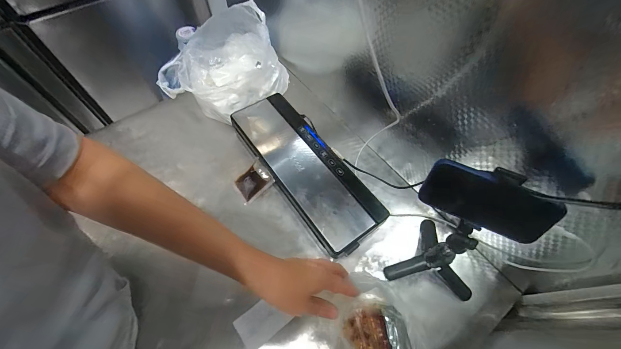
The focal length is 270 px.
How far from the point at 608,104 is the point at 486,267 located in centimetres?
59.1

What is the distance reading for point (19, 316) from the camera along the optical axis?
20.2cm

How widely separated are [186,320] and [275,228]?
20.8 centimetres

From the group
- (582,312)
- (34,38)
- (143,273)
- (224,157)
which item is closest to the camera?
(582,312)

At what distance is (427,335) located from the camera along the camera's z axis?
440mm

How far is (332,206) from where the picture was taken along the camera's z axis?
0.489 meters

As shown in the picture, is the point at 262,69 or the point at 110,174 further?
the point at 262,69

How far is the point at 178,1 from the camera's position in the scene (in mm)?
1152

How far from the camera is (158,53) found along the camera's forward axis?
1370 mm

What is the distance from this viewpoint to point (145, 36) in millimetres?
1352

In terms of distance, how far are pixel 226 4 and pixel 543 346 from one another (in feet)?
3.703

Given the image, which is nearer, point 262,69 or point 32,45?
point 262,69

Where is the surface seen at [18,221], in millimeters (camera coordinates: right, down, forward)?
(-235, 38, 220)

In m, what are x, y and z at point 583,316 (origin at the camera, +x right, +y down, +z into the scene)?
(0.362, 0.190, 0.362)

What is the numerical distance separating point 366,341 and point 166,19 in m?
1.468

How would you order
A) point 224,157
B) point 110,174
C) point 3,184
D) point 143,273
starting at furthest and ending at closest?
1. point 224,157
2. point 143,273
3. point 110,174
4. point 3,184

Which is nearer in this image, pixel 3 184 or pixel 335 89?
pixel 3 184

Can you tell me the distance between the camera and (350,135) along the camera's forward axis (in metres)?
0.644

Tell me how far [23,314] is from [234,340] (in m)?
0.288

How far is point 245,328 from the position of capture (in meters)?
0.436

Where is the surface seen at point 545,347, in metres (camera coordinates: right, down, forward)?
(0.378, 0.278, 0.438)

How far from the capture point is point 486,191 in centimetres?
34.1

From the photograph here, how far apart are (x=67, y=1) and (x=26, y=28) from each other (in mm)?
850
